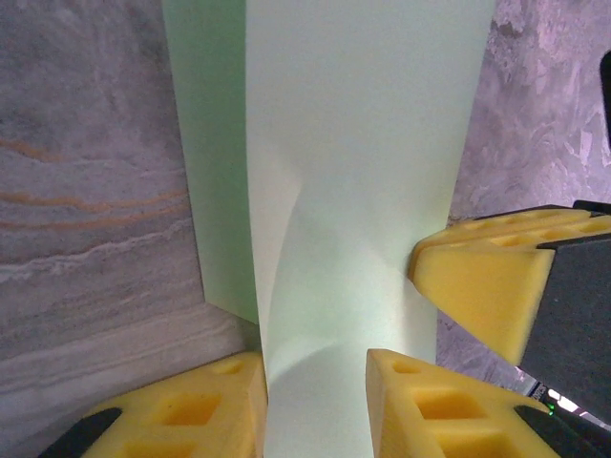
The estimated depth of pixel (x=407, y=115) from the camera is 10.8 centimetres.
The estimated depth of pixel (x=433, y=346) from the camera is 16.3 centimetres.
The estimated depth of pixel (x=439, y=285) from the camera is 12.0 centimetres.
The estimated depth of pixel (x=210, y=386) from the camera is 7.2 centimetres.
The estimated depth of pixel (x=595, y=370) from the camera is 10.3 centimetres.
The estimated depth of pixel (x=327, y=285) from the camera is 10.3 centimetres.
